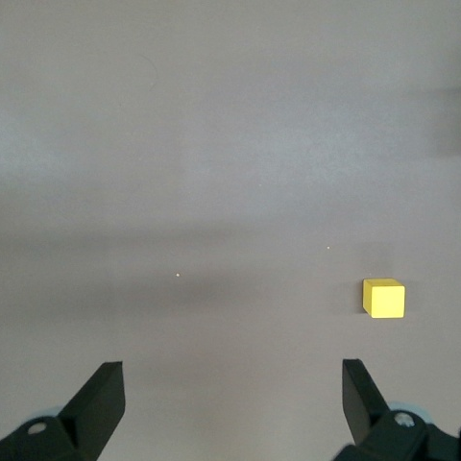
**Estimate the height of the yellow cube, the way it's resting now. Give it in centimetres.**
4.9 centimeters

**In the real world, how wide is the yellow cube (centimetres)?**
6.1 centimeters

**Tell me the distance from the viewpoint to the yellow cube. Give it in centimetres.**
56.0 centimeters

